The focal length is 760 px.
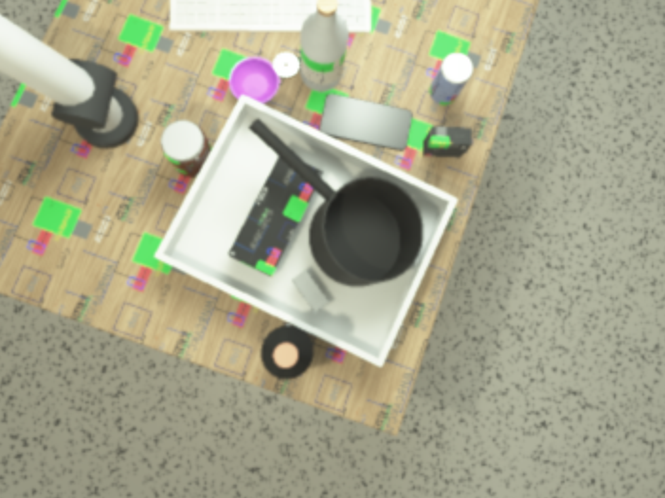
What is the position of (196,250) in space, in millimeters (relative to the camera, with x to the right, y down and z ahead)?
(-230, 1, 1305)

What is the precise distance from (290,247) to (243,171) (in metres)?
0.156

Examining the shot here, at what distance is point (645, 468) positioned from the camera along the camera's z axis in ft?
6.850

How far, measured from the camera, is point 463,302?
2.111 m

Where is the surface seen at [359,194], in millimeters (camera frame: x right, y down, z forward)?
(46, -95, 1302)

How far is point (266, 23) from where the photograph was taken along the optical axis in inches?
52.53

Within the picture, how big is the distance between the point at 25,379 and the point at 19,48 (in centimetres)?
128.1

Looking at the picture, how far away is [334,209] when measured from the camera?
128.5cm

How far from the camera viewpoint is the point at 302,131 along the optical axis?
127.1cm

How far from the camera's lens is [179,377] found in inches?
81.19

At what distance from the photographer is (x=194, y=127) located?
3.912 ft

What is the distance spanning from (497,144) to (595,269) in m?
0.450

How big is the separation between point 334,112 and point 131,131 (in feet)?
1.144

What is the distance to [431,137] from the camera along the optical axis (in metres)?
1.252
